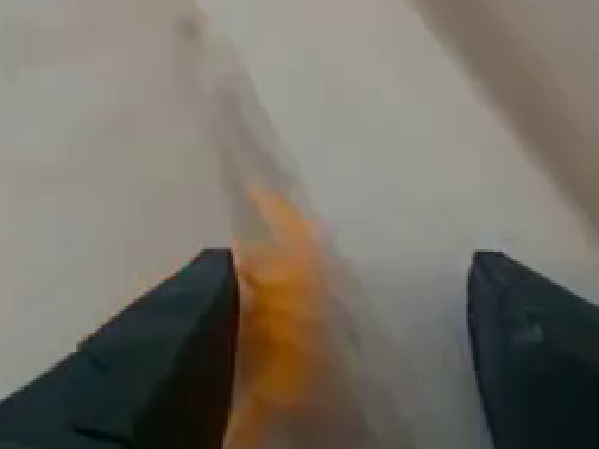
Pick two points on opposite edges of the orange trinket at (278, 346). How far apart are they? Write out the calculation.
Real size ≈ 3.6 cm
Opposite edges: (273, 438), (287, 201)
Size in pixels = √((287 − 273)² + (438 − 201)²) = 237 px
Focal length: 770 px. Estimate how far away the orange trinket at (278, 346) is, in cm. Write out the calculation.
Depth = focal length × real size ÷ size in pixels = 770 × 3.6 ÷ 237 = 11.7 cm
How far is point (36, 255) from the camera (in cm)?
11.8
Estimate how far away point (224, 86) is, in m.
0.136
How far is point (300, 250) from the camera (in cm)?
11.8
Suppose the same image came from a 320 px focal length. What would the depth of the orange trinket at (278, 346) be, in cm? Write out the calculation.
Depth = focal length × real size ÷ size in pixels = 320 × 3.6 ÷ 237 = 4.9 cm
